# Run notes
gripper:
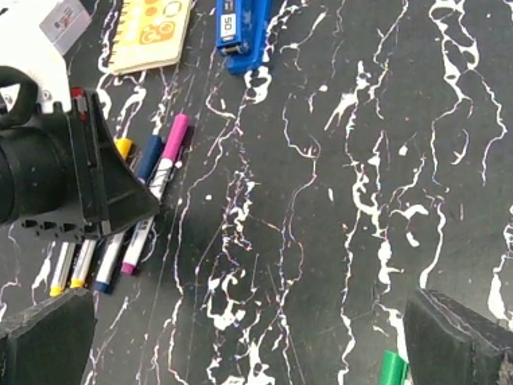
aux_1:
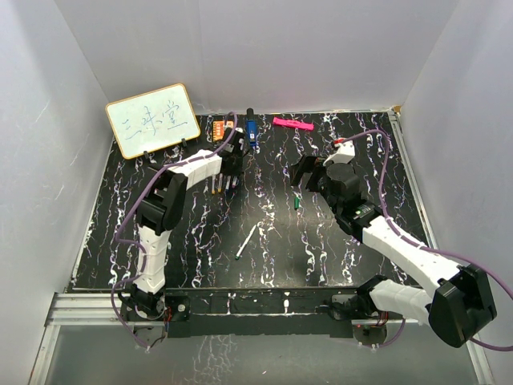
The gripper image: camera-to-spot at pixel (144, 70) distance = 52.8 cm.
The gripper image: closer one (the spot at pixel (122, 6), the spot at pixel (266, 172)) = The spot at pixel (266, 172).
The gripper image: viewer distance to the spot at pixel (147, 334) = 39.5 cm.
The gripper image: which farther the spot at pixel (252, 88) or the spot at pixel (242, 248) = The spot at pixel (252, 88).
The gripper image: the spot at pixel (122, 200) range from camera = 39.3 cm.
